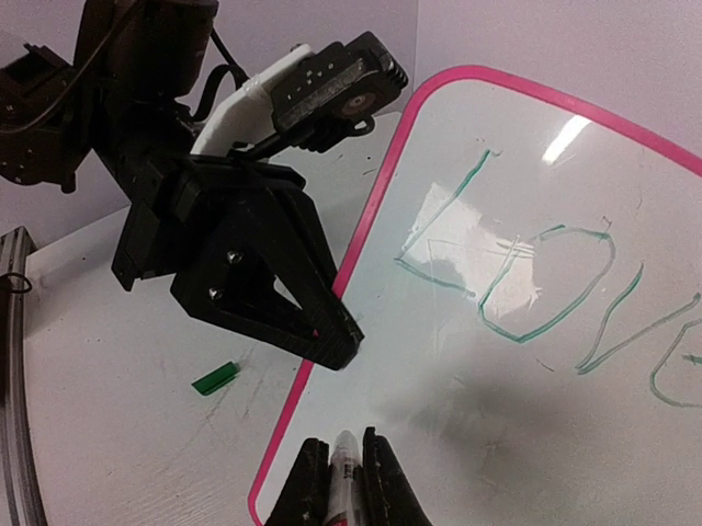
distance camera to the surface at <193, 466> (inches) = 9.8
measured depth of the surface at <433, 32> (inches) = 23.2
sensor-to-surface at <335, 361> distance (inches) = 5.9
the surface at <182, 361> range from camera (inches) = 12.5
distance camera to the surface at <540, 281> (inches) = 4.5
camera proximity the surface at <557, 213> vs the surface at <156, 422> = surface at <557, 213>
